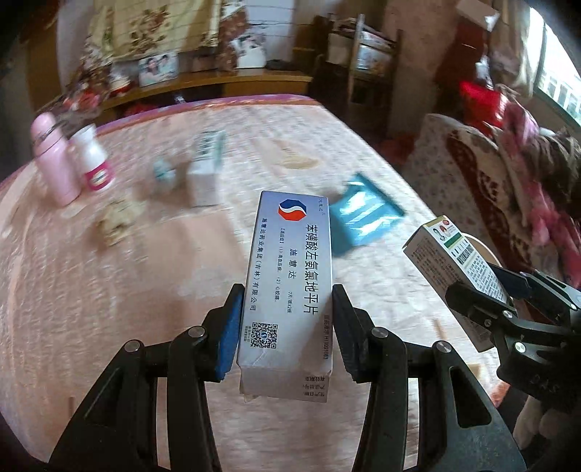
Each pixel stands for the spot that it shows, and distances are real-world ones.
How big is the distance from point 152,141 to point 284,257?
0.43 m

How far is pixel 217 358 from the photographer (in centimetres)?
6.7

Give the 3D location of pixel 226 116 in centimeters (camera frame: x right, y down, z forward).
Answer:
(-14.5, -29.1, 46.6)

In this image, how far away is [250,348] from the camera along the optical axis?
91mm

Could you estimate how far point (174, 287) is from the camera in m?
0.19

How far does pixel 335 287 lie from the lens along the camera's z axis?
0.11 m

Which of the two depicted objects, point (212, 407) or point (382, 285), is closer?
point (212, 407)

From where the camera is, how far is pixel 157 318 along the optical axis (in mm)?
170

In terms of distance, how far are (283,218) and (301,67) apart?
1748 millimetres

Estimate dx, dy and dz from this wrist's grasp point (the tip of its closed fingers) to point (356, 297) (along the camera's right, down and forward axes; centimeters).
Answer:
(6.8, 2.5, 7.8)

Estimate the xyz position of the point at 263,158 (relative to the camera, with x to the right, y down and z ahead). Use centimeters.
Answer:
(-3.9, -13.0, 35.0)

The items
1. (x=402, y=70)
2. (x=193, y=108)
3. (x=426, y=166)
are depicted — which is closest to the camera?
(x=193, y=108)

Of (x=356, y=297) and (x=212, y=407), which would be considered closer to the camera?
(x=212, y=407)

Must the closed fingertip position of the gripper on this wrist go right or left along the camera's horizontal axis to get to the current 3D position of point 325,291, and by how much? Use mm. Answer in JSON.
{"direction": "right", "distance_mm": 19}

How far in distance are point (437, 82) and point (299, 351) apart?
1869mm

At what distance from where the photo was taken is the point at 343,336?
85 millimetres

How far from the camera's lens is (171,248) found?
0.22m

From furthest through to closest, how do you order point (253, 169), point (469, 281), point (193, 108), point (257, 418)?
point (193, 108)
point (253, 169)
point (257, 418)
point (469, 281)

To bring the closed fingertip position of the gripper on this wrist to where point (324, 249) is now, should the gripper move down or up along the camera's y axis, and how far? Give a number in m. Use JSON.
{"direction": "up", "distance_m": 0.028}

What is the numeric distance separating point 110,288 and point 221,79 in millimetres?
1314

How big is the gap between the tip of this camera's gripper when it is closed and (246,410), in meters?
0.10

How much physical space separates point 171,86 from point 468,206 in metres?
1.58

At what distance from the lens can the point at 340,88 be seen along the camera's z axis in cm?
115.6

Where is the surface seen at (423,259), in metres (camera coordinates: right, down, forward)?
(0.089, 0.014, 0.128)

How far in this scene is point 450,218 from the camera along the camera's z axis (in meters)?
0.73

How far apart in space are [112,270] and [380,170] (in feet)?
1.43

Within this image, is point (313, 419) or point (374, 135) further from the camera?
point (374, 135)
